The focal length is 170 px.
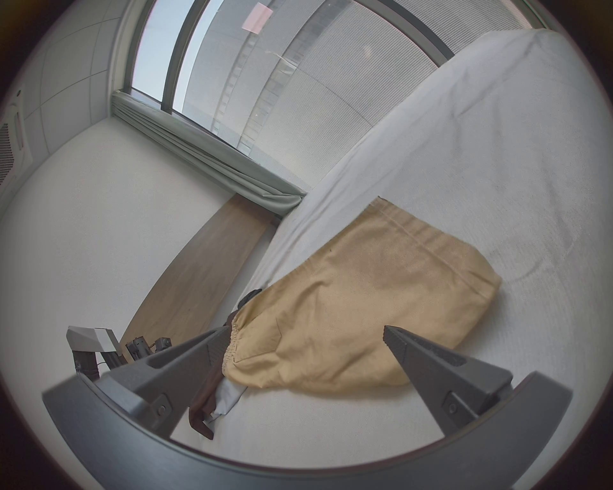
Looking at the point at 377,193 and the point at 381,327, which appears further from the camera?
the point at 377,193

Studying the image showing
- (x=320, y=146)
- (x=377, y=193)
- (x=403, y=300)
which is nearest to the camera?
(x=403, y=300)

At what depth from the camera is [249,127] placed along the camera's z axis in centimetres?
105.0

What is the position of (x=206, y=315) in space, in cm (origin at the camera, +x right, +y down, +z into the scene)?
(-55.9, 39.7, 81.3)

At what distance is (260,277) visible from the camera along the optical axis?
75.6cm

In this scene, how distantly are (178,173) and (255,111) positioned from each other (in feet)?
2.720

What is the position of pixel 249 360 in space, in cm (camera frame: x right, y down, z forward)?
(-10.4, 21.5, 26.3)

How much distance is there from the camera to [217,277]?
3.115 feet

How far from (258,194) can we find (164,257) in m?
0.799

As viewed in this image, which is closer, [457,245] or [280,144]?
[457,245]

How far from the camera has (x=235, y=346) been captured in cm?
33.8

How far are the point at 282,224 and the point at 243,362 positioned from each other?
1059 mm

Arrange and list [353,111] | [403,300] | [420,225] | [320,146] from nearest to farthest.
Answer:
1. [403,300]
2. [420,225]
3. [353,111]
4. [320,146]

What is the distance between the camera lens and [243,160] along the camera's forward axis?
109.9 centimetres

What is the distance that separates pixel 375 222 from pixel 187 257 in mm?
1079

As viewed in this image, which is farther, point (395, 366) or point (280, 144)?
point (280, 144)

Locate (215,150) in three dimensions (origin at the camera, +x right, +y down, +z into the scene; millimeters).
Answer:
(-681, -720, 1050)

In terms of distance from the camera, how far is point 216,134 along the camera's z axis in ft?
3.720

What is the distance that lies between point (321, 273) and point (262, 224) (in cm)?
112.3

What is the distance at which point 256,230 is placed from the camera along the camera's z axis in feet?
4.147

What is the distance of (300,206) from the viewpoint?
1071mm

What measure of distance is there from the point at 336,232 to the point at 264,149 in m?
1.142

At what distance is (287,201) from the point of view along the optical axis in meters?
1.236
